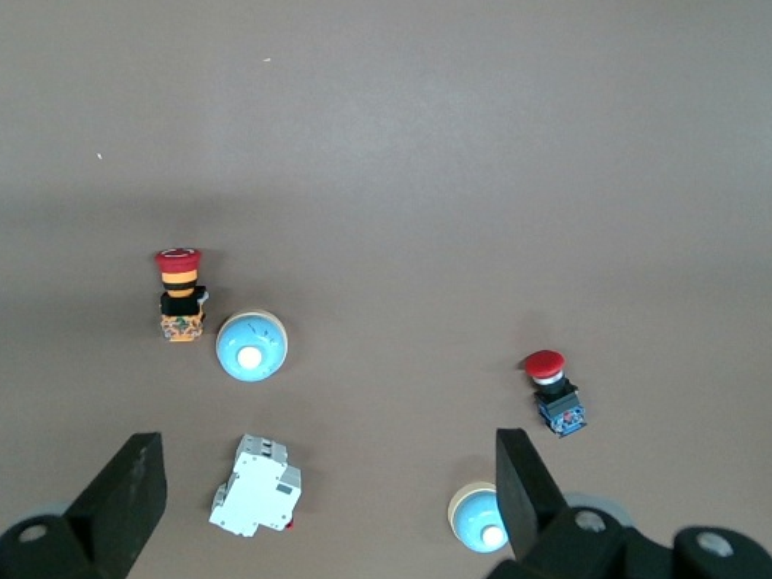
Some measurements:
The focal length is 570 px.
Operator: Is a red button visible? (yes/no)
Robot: Yes
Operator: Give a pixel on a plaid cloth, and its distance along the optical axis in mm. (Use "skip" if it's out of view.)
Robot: skip
